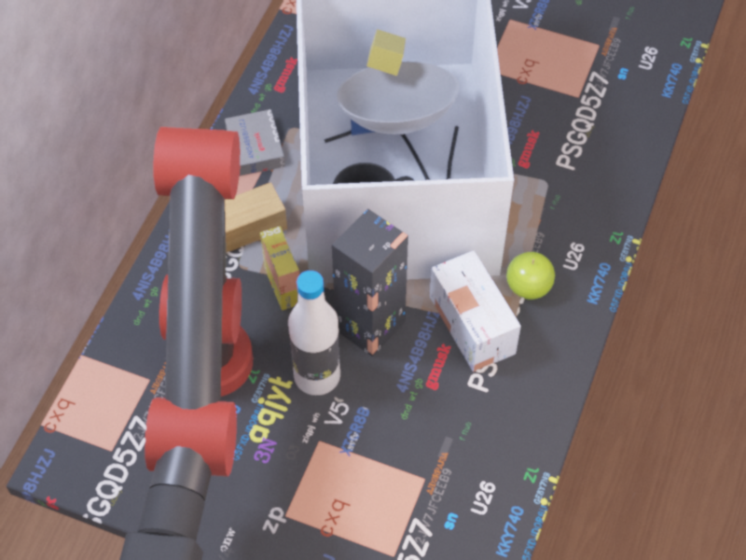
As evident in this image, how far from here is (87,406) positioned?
1784mm

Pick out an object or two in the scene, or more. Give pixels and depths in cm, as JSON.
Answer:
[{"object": "bottle", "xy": [313, 338], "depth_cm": 167.0}, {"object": "bowl", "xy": [398, 97], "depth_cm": 194.2}]

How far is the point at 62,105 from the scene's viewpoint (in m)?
2.197

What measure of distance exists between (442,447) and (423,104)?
1.605ft

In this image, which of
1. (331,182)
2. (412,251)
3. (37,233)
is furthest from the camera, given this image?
(37,233)

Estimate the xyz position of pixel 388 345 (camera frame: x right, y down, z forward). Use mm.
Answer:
(20, 87, 1831)

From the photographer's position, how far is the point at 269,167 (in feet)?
6.481

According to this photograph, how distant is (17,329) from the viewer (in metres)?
2.297

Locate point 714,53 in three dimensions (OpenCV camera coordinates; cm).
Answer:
(72.1, -47.7, 291.0)

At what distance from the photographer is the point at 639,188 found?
196.5 cm

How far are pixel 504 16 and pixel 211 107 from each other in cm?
88.2

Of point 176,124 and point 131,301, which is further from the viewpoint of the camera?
point 176,124

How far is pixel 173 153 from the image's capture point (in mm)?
1570

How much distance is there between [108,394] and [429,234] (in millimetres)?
466

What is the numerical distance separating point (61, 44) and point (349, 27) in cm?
46.3

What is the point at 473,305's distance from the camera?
177.5cm

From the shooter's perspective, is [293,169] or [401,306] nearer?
[401,306]

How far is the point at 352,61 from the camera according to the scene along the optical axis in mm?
2063
